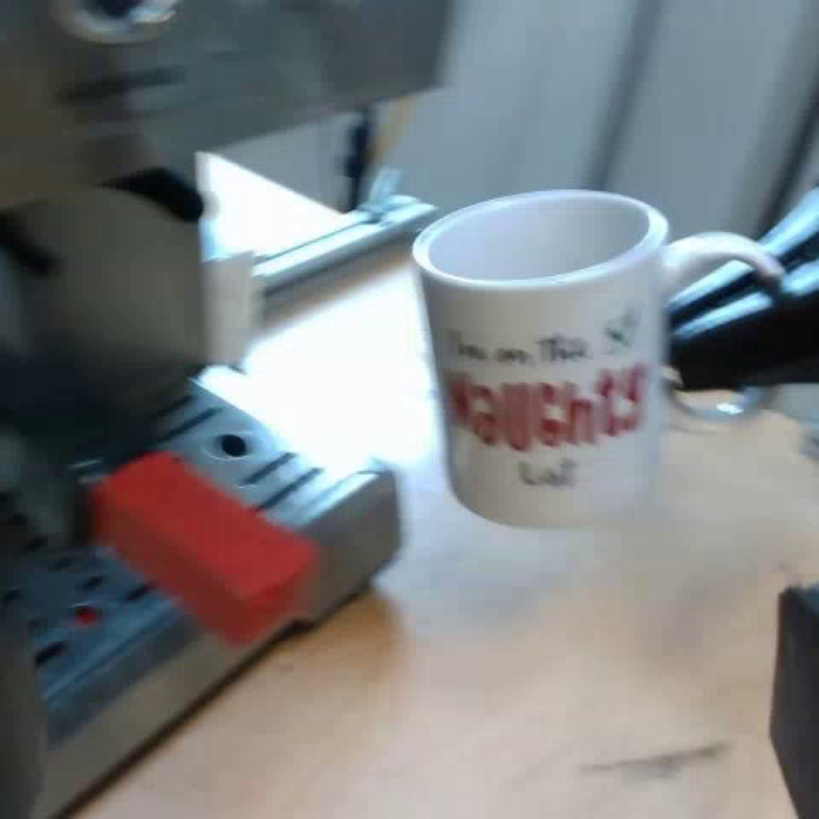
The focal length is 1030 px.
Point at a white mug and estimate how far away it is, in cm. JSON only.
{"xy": [546, 357], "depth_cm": 32.4}
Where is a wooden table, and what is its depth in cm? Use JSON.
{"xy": [563, 666], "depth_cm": 45.9}
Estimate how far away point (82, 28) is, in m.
0.240
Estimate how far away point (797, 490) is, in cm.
59.8
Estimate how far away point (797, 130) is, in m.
1.402
